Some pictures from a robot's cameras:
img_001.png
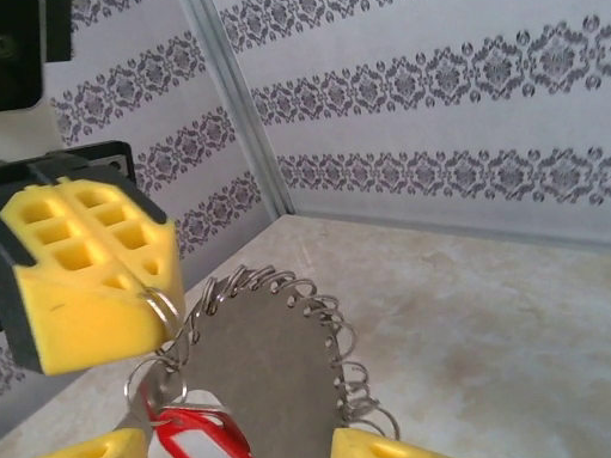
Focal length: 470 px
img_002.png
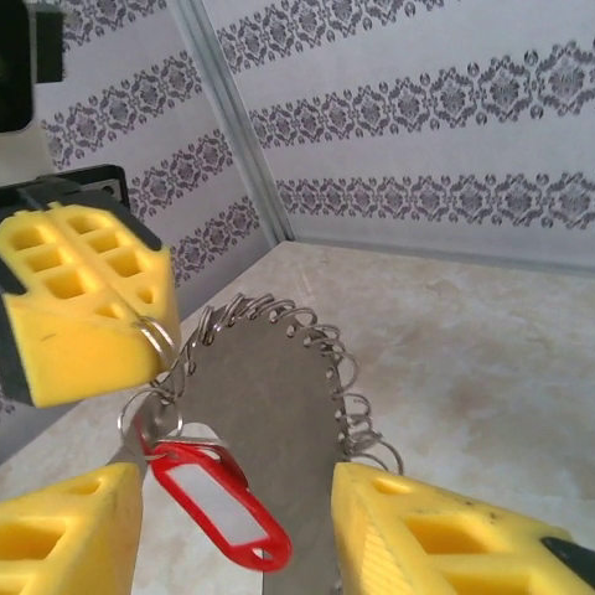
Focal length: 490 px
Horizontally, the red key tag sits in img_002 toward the left.
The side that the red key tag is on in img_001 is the left.
